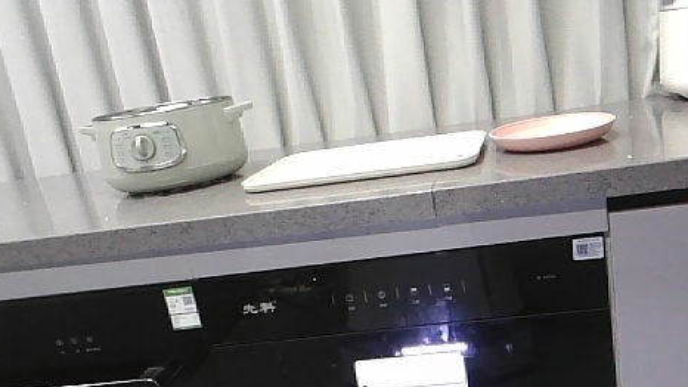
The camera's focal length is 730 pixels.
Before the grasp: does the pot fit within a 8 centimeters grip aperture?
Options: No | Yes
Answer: No
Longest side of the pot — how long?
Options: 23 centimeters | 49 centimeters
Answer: 23 centimeters
